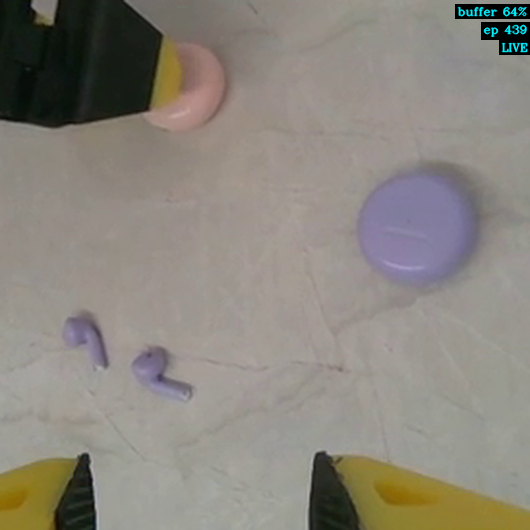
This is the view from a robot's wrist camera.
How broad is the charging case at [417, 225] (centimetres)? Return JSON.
{"estimate_cm": 4.9}
